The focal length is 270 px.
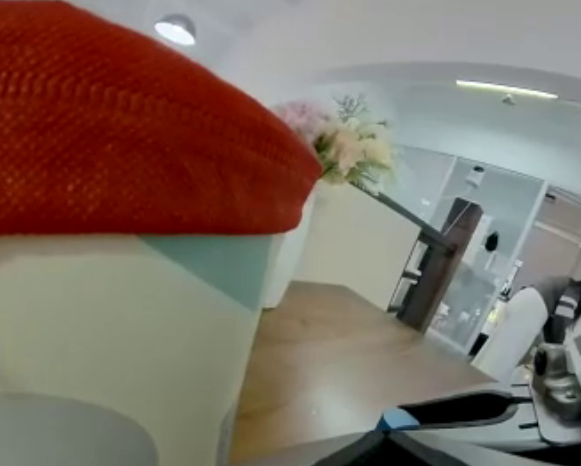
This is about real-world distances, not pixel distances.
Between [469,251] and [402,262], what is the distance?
2617 mm

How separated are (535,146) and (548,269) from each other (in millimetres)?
1503

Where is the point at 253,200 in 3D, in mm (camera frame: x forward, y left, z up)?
(70, 9, 8)

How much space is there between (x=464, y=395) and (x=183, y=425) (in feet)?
0.59

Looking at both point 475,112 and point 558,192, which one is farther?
point 475,112

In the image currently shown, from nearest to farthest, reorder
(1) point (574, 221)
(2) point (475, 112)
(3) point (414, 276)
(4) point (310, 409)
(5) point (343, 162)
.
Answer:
(4) point (310, 409) → (5) point (343, 162) → (3) point (414, 276) → (1) point (574, 221) → (2) point (475, 112)

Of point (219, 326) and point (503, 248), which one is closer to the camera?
point (219, 326)

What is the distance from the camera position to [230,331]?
0.09m

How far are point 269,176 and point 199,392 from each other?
0.221 ft

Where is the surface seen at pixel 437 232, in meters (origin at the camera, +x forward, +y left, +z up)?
(1.057, -0.628, 0.027)

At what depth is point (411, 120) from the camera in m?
3.65

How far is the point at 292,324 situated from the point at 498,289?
3145mm

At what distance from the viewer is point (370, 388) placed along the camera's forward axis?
0.27 meters

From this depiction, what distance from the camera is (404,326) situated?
53.5 cm

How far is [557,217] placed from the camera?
215.5 cm

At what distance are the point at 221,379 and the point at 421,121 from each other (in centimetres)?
422.7

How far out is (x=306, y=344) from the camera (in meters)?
0.34

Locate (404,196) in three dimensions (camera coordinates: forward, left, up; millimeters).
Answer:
(3680, -1585, 580)

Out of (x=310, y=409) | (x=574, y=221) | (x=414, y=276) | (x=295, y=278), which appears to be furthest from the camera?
(x=574, y=221)

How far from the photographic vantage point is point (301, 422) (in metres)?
0.20

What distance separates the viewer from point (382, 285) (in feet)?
2.73

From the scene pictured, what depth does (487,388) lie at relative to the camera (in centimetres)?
13.4

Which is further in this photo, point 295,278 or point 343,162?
point 295,278
